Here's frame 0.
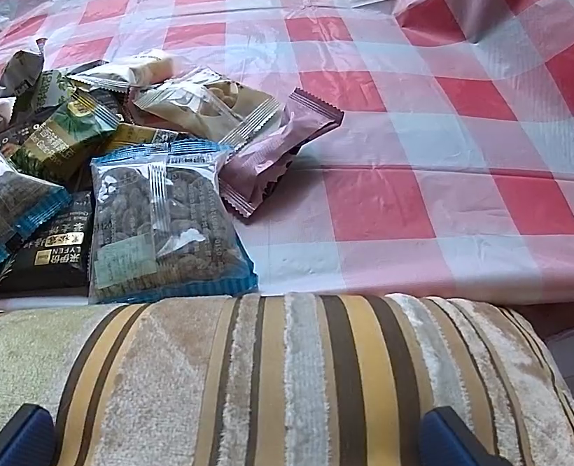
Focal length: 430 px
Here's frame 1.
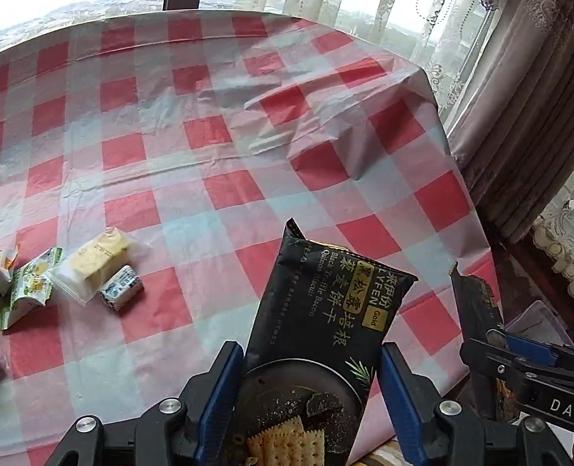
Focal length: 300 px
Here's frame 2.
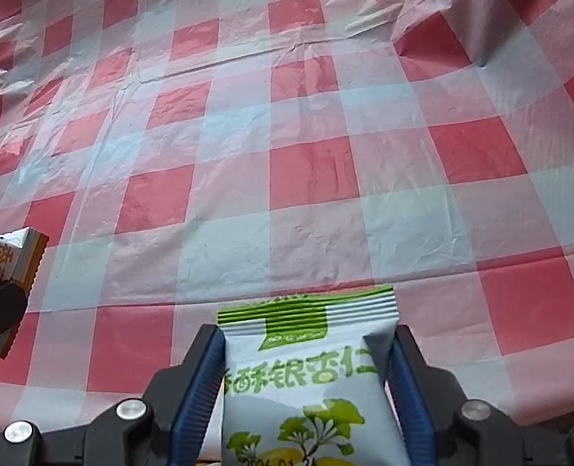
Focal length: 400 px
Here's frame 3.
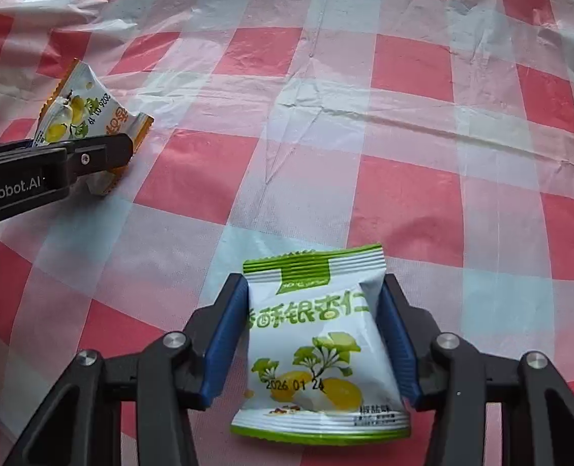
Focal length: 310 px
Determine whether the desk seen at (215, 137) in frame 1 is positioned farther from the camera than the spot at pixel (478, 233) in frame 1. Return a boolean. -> True
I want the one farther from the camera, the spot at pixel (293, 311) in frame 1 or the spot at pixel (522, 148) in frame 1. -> The spot at pixel (522, 148) in frame 1.
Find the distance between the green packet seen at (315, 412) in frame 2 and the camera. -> Around 9.0 cm.
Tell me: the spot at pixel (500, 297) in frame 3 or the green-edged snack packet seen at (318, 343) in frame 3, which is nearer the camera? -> The green-edged snack packet seen at (318, 343) in frame 3.
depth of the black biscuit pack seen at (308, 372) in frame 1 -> Around 10.1 cm.
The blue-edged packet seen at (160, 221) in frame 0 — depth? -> Around 19.3 cm.
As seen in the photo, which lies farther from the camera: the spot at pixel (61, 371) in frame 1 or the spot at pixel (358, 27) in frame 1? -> The spot at pixel (358, 27) in frame 1.
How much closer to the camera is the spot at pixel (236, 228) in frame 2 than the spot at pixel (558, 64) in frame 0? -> 5.1 cm.
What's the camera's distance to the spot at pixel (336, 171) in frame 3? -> Around 15.3 cm.
